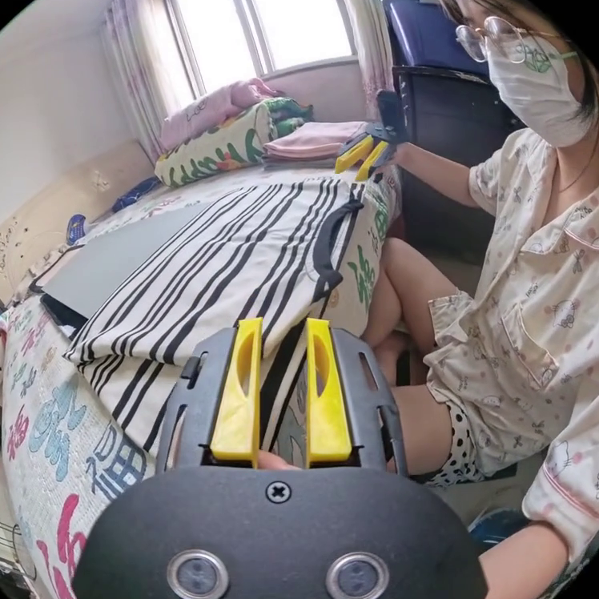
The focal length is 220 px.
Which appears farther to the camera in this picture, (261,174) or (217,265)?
(261,174)

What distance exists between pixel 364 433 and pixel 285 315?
6.19 inches

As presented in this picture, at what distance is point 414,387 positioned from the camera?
1.494 feet

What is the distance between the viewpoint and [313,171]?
692 mm

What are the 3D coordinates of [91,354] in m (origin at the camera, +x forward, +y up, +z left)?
(0.214, -0.068, 0.275)

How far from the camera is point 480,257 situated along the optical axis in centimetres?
103.1

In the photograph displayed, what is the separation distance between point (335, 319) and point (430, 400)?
30.7 centimetres

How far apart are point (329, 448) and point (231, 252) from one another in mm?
318

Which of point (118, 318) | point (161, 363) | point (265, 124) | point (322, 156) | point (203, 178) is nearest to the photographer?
point (161, 363)

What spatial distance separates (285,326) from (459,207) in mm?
1215

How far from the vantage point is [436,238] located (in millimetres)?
1114

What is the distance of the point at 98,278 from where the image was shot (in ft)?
1.450

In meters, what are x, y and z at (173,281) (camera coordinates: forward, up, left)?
(0.310, 0.030, 0.191)

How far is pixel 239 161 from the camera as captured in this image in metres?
1.100

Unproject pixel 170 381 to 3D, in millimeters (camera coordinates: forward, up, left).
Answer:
(184, -77, 123)

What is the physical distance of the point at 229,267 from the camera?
11.92 inches

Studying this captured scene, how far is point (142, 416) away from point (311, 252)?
26.7 cm

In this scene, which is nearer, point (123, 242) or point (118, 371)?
point (118, 371)

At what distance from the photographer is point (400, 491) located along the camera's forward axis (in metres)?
0.041

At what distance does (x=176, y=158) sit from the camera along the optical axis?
47.83 inches

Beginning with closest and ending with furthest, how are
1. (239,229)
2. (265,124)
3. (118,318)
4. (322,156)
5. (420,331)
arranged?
1. (118,318)
2. (239,229)
3. (420,331)
4. (322,156)
5. (265,124)

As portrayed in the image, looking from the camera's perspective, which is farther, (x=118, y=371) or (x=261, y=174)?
(x=261, y=174)

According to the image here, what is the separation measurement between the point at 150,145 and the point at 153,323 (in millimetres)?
2717
